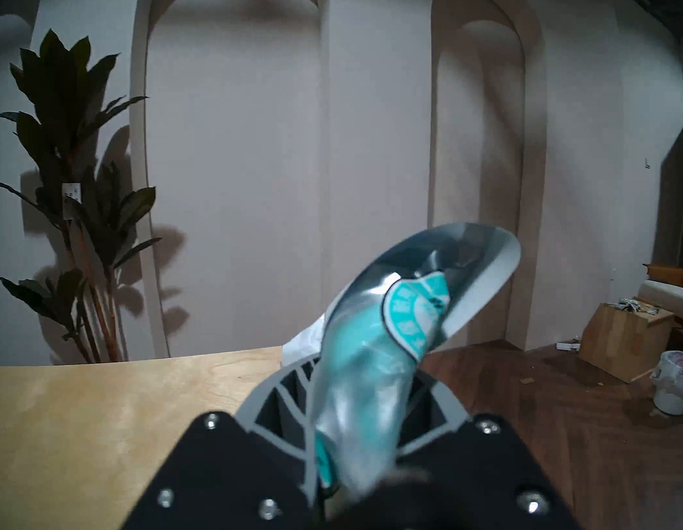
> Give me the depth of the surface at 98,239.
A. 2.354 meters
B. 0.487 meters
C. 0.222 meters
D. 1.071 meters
D
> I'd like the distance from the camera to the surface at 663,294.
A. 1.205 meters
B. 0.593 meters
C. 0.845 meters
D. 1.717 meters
D
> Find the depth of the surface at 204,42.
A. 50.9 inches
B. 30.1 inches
A
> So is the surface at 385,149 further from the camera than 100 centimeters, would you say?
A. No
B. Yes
B
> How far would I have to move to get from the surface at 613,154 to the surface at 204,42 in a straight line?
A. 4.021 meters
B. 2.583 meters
B
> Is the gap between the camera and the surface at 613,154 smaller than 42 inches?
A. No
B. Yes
A
